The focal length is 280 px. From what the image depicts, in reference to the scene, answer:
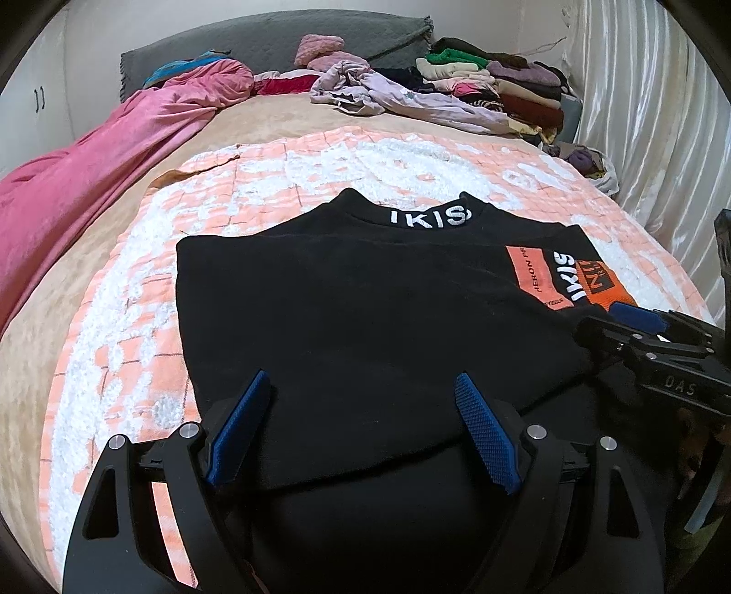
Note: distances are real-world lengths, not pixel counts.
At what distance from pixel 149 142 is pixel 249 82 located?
3.278 ft

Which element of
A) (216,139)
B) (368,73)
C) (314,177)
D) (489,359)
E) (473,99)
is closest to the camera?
(489,359)

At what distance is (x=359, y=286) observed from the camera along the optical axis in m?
0.160

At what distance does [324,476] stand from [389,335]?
0.249 feet

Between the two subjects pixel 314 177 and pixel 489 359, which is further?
pixel 314 177

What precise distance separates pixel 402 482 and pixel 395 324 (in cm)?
8.1

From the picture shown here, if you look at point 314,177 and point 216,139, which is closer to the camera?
point 314,177

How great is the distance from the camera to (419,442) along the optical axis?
0.347 feet

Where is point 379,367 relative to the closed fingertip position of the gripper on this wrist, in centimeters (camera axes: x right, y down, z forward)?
(0.8, -0.4, -0.1)

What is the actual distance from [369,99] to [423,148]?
433 millimetres

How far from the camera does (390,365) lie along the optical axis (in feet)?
0.429

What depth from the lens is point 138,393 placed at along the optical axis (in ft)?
0.415

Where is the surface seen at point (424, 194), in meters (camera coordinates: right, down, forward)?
(0.071, -0.124, 0.308)

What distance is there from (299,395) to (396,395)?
43mm

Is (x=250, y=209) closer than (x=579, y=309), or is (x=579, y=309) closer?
(x=579, y=309)

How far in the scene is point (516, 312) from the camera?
166 millimetres

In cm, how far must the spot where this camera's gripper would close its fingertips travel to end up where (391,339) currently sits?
2.4

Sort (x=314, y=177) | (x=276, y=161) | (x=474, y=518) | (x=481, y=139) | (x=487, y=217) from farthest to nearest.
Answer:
(x=481, y=139) > (x=276, y=161) > (x=314, y=177) > (x=487, y=217) > (x=474, y=518)

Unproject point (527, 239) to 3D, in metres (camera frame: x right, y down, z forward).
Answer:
(0.158, -0.059, 0.234)

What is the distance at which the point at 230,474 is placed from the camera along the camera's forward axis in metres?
0.064

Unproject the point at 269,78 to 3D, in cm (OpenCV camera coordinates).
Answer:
(-51.1, -120.7, 110.7)

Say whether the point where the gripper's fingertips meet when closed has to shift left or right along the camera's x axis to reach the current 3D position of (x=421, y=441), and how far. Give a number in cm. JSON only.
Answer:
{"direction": "right", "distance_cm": 2.5}

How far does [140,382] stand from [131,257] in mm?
157

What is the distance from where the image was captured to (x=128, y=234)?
0.241 metres

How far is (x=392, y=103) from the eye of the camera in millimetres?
668

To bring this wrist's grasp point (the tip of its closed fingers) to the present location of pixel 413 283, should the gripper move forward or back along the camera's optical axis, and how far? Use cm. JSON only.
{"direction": "forward", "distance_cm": 4.1}

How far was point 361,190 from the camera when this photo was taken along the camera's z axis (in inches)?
11.90
